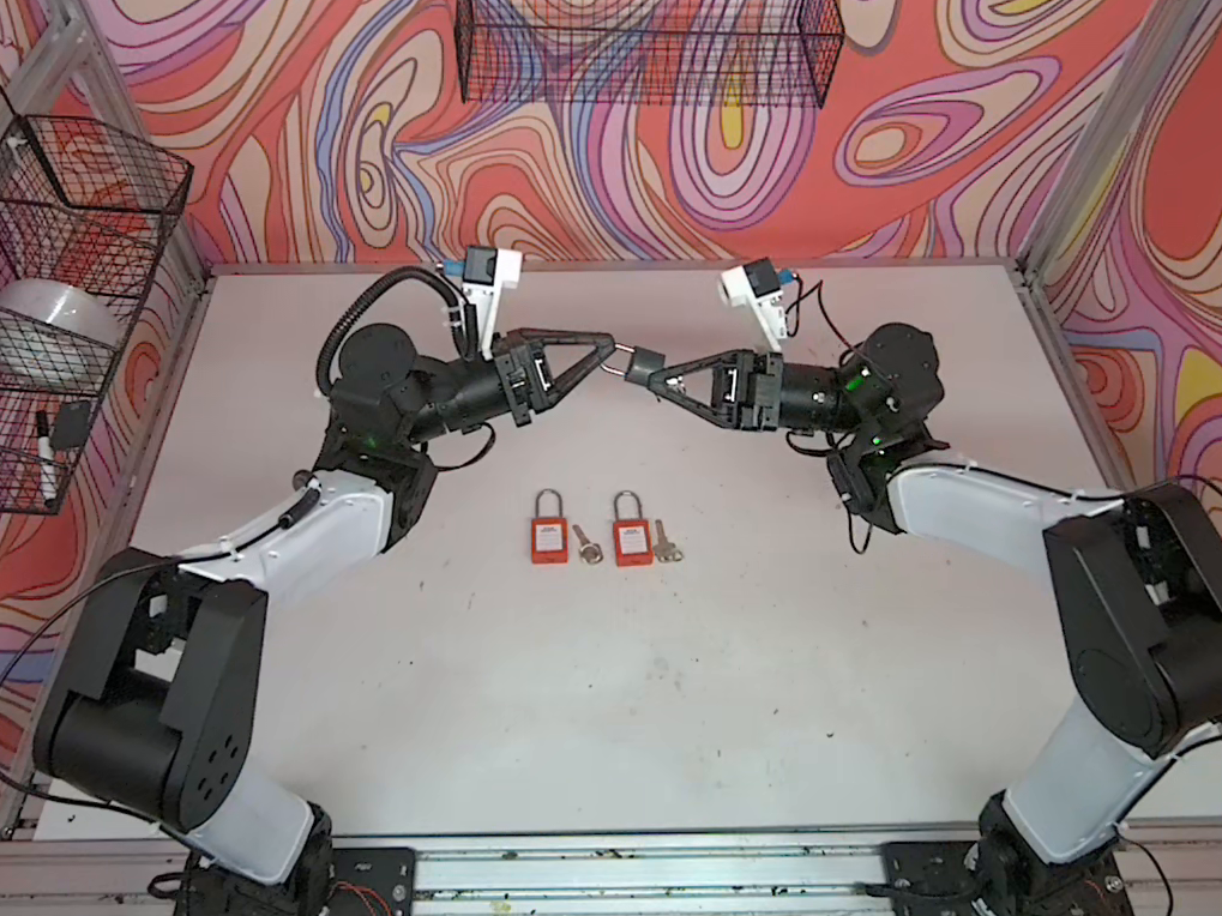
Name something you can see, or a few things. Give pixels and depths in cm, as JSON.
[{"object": "white tape roll", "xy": [46, 307], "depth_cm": 75.3}]
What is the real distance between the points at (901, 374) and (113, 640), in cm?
55.2
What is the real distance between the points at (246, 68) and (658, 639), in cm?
80.5
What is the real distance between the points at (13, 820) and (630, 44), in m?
1.006
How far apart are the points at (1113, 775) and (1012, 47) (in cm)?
82.1
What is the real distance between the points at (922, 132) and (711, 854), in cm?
87.6
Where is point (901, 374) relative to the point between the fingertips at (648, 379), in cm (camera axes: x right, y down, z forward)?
18.7, -0.6, -8.3
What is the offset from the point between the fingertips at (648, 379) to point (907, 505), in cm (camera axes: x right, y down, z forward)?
19.3, 9.4, -7.9
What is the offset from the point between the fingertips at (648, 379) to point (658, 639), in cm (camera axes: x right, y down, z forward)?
2.3, 27.2, 14.7
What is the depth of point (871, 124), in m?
1.125
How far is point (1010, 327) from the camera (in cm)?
119.9
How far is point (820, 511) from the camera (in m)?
0.998
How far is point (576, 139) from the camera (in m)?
1.142
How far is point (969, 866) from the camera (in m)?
0.755
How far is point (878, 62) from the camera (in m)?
1.060
